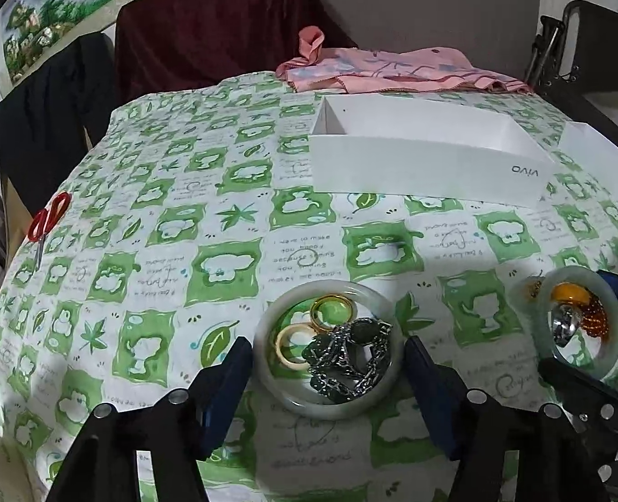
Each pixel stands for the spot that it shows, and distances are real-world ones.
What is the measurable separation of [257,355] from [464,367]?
0.097 metres

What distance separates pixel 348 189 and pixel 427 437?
0.163m

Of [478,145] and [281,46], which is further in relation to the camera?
[281,46]

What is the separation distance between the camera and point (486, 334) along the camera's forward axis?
0.116m

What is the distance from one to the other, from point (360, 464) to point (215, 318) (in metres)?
0.100

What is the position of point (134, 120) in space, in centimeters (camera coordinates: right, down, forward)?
(-36.2, -27.3, 45.0)

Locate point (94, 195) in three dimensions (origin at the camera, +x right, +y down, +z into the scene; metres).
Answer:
(-0.264, -0.073, 0.264)

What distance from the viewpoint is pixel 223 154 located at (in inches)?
10.34

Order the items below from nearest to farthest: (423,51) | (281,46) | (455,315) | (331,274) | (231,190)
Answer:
(455,315)
(331,274)
(231,190)
(281,46)
(423,51)

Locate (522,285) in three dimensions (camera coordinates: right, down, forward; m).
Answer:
(0.127, 0.018, 0.131)

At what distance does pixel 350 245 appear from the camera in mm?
164

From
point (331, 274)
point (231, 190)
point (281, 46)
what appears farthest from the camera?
point (281, 46)

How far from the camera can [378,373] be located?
0.346 ft

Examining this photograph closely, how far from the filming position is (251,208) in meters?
0.197

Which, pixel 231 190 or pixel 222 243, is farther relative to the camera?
pixel 231 190

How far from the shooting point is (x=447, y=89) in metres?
0.371

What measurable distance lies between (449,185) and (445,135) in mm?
89

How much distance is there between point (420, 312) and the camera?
0.130 m

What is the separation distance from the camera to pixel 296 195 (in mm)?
202

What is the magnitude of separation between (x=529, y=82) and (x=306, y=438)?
0.991 m

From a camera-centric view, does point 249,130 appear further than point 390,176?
Yes

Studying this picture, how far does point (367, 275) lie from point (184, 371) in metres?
0.109

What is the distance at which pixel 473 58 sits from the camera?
1.984 feet
